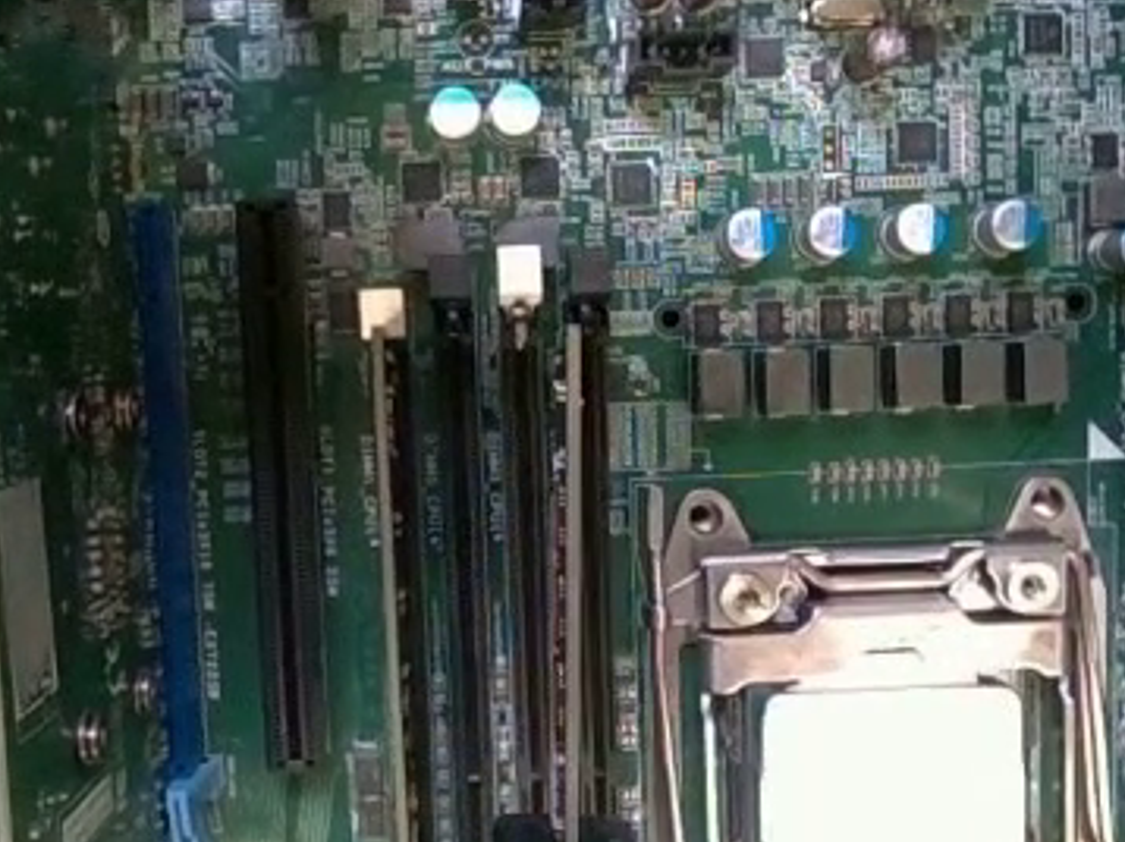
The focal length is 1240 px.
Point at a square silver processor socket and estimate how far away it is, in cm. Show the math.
Position in the image: (881, 714)
Opposite edges: (707, 757), (1109, 737)
Span in pixels = sqrt((1109 - 707)^2 + (757 - 737)^2) = 402 px
Real span: about 6.6 cm
Distance = focal length * real span / span in pixels = 1240 * 6.6 / 402 = 20.4 cm
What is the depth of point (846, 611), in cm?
19.8
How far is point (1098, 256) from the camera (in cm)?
19.8
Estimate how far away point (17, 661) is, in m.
0.137
